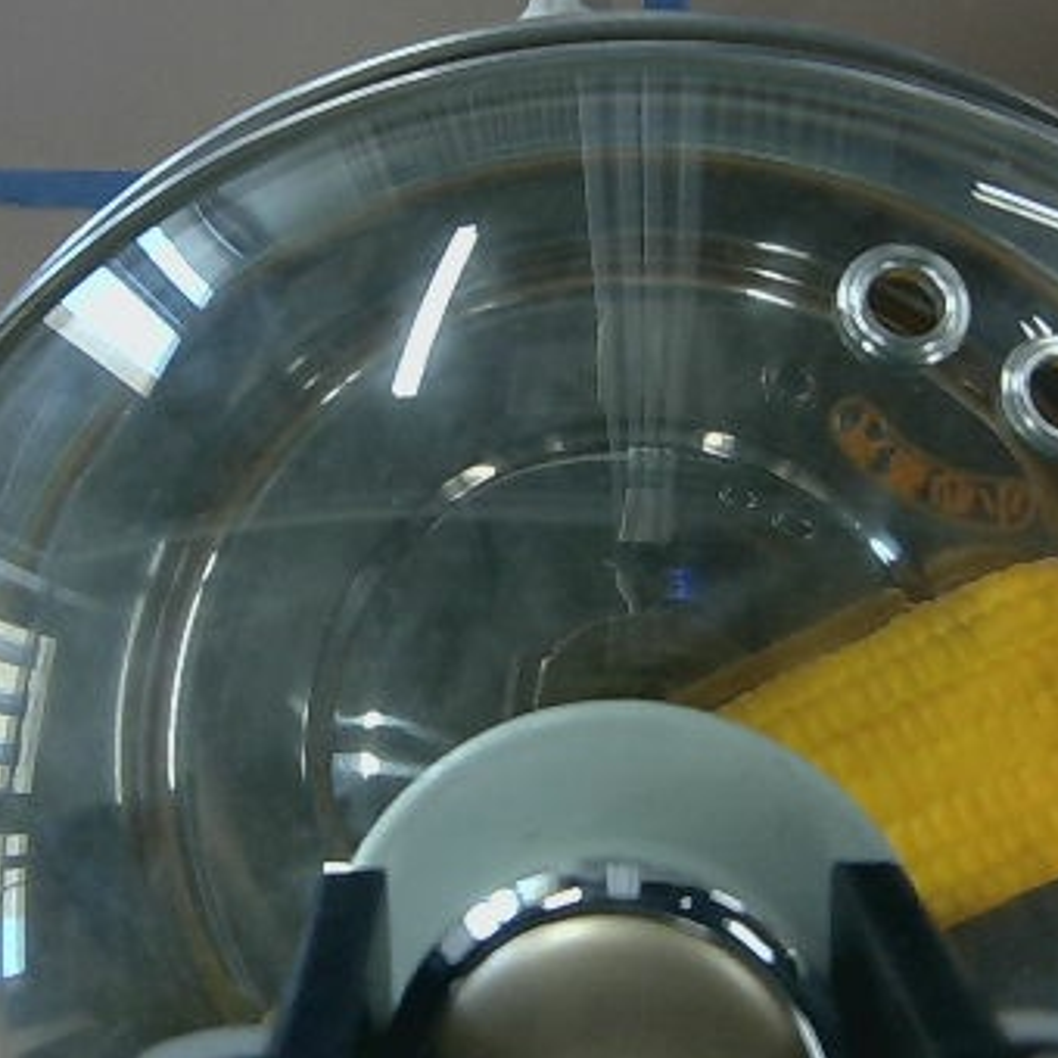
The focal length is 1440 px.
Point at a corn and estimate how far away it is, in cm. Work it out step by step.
Position in the image: (991, 711)
Edges: (911, 611), (1038, 888)
Size in the image = √((1038 - 911)² + (888 - 611)²) = 305 px
Physical size ≈ 4.8 cm
Distance = focal length · physical size / size in the image = 1440 · 4.8 / 305 = 22.7 cm
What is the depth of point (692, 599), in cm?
29.6
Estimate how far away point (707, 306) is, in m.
0.262
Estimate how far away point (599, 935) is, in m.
0.139
